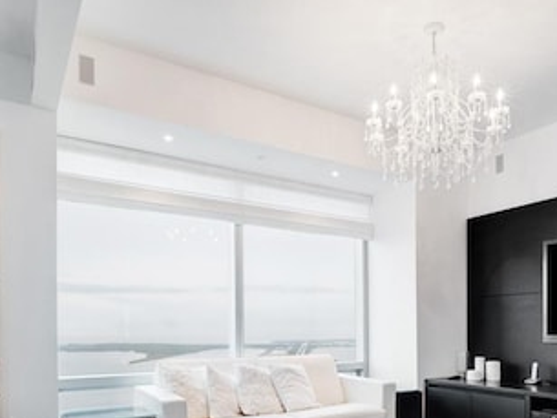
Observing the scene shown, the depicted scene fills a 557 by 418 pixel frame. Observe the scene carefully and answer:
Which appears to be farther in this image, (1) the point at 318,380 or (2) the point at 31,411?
(1) the point at 318,380

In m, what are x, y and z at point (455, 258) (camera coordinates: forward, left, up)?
(4.94, -1.77, -0.49)

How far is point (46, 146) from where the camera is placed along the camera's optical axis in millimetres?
3493

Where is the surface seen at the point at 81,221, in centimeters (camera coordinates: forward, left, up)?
(435, 152, -13)

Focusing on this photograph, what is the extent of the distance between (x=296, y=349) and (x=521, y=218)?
8.09 feet

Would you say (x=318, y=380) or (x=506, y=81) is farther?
(x=318, y=380)

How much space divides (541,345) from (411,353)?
1166 mm

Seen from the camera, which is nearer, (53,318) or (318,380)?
(53,318)

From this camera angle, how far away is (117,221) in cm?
449

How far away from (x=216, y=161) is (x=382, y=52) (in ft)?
6.17

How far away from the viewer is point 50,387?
3237 mm

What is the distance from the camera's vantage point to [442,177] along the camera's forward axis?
5.06 meters

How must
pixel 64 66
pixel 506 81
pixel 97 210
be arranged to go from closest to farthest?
pixel 64 66, pixel 506 81, pixel 97 210

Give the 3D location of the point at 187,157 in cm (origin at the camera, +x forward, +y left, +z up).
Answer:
(473, 76, 41)

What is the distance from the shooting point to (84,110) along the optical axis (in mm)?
3776

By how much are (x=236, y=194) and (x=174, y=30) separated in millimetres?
1806

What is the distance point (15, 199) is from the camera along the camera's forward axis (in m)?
3.36

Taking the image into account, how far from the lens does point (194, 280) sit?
4.71 m

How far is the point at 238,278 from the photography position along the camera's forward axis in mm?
4859

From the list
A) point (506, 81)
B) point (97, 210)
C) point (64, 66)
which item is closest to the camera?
point (64, 66)

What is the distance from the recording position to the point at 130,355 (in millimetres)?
4306

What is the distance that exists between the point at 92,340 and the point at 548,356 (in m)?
3.73

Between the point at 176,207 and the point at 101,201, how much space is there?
59cm
